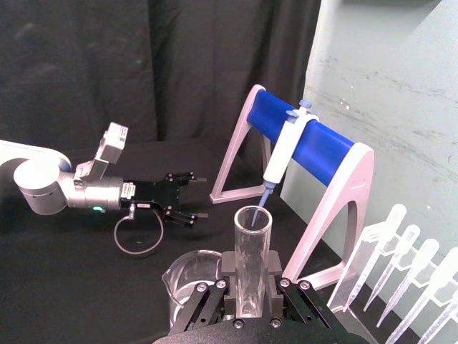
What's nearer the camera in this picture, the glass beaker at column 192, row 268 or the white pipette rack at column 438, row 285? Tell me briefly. The white pipette rack.
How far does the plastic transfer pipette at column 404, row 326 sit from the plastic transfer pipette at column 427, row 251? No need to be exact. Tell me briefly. Close to 4 in.
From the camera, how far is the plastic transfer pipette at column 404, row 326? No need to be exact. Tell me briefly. About 13 in.
